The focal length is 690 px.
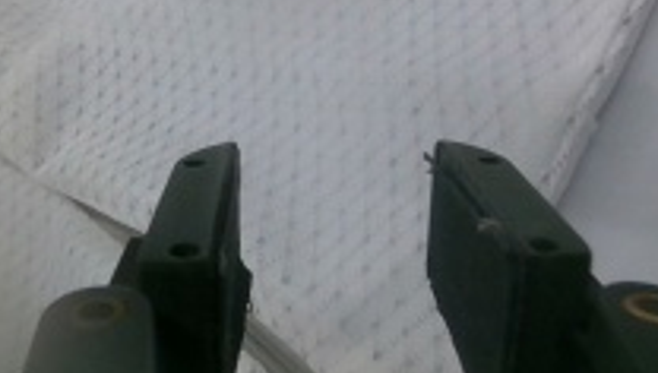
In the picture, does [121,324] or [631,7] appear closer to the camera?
[121,324]

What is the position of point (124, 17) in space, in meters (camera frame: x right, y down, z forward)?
(-0.070, -0.058, 0.227)

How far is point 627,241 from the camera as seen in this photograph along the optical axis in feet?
0.49

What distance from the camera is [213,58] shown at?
20.8 cm

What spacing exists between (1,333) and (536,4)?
174 mm

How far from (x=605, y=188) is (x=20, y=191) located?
168 millimetres

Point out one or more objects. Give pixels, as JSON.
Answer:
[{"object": "white mesh cloth", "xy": [242, 17]}]

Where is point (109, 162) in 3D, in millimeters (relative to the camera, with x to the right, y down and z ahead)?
(-67, -7, 205)

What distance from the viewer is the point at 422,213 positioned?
170 millimetres

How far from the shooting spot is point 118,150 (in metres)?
0.21

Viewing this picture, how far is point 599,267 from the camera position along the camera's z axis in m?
0.15

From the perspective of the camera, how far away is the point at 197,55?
21.0 centimetres

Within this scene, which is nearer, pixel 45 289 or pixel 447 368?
pixel 447 368

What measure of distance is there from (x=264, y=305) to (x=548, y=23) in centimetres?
9.8

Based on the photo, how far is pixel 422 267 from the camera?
166mm

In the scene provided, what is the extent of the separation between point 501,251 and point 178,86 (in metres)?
0.15

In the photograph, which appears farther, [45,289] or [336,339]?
[45,289]

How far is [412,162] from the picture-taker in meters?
0.17
